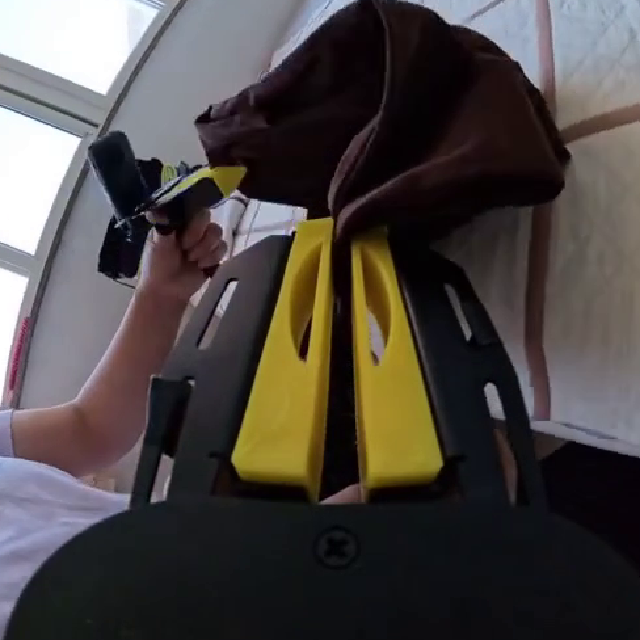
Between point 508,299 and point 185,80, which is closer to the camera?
point 508,299

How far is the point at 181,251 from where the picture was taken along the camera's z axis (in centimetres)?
34.6

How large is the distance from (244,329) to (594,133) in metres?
0.186

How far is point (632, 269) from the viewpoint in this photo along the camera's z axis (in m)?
0.119

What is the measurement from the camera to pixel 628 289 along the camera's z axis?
0.397 ft

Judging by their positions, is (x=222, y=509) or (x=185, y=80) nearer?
(x=222, y=509)

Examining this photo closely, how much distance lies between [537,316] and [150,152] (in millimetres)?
1344

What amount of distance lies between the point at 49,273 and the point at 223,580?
4.560ft

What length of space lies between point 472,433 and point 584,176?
15.4 cm

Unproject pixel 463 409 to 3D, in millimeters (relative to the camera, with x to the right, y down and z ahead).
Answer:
(28, 18, 69)

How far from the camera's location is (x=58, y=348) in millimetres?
1104

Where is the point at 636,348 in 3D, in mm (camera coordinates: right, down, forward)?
(131, 16, 118)

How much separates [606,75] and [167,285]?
0.401 m

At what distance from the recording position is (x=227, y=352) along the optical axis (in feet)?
0.266

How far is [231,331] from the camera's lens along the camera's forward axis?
0.085 m

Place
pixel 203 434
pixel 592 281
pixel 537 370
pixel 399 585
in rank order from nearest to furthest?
pixel 399 585, pixel 203 434, pixel 592 281, pixel 537 370

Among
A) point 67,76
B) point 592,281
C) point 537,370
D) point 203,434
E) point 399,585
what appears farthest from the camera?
point 67,76

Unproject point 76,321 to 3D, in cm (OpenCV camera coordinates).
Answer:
(-83.9, 2.6, 112.5)

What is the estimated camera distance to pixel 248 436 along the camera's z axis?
0.068m

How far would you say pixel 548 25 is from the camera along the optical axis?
162mm

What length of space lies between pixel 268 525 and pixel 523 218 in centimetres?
18.4

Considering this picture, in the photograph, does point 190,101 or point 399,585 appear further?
point 190,101

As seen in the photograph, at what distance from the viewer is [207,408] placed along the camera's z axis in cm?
7.2
